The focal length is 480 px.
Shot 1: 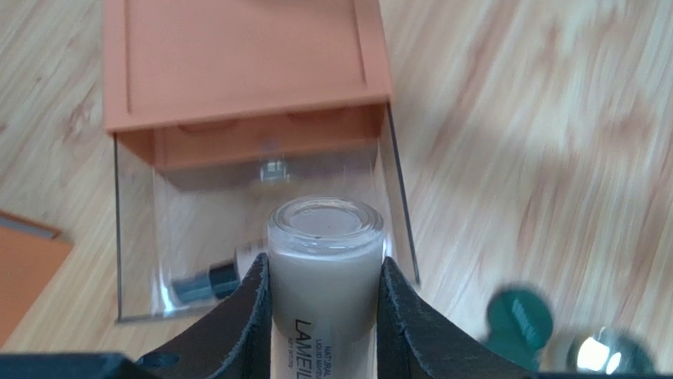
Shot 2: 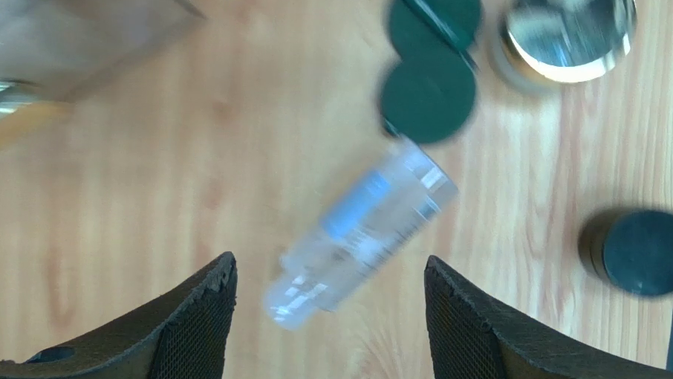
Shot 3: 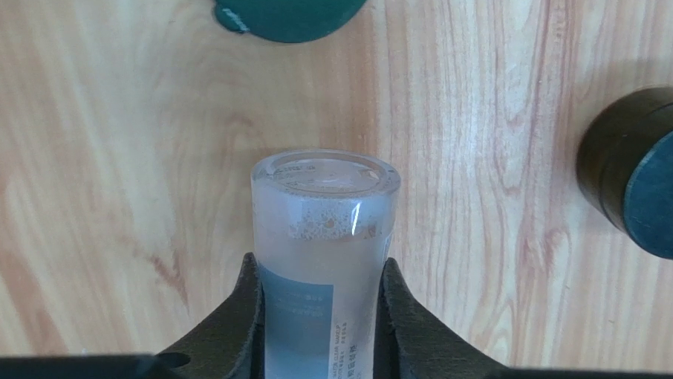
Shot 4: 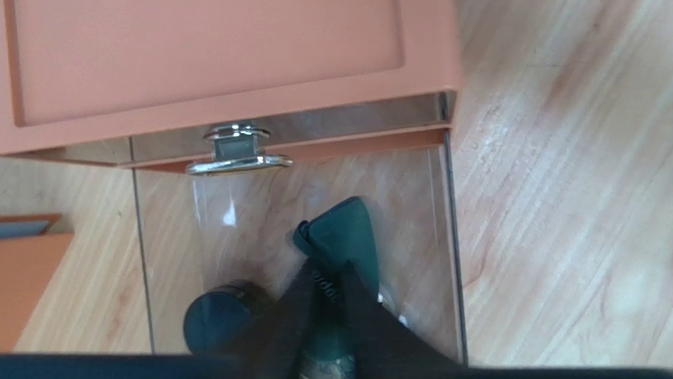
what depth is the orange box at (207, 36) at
153 mm

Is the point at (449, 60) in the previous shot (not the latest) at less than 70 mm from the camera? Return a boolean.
false

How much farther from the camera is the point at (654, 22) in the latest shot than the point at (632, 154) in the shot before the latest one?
123 mm

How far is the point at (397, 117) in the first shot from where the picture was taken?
423 mm

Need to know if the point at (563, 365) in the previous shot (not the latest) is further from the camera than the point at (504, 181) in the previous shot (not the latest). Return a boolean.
true

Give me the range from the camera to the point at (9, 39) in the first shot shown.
444 mm

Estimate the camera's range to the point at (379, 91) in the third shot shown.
157 mm

